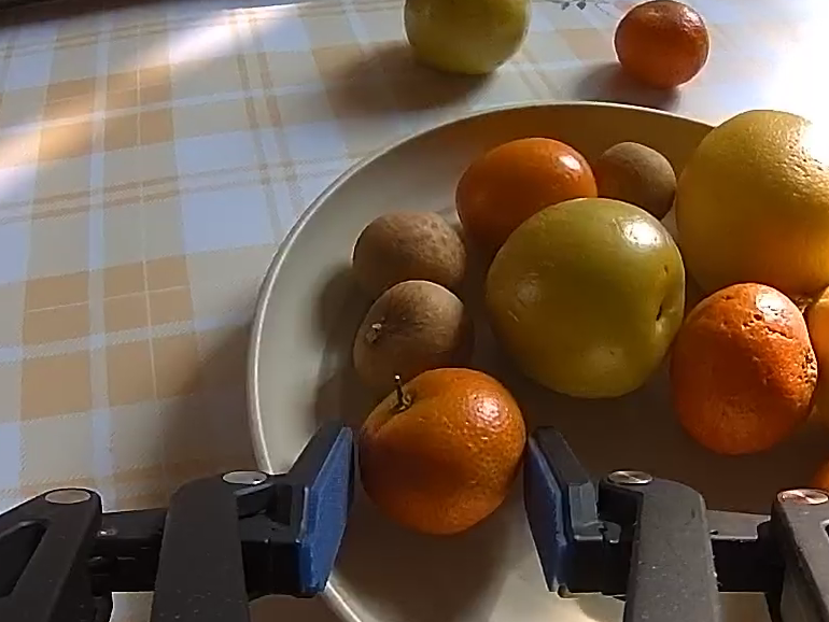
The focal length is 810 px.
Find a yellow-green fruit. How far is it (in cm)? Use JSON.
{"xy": [463, 16], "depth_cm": 28.0}
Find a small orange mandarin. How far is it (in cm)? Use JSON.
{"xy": [511, 181], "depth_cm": 20.9}
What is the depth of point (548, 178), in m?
0.207
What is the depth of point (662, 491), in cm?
10.4
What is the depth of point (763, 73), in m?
0.330
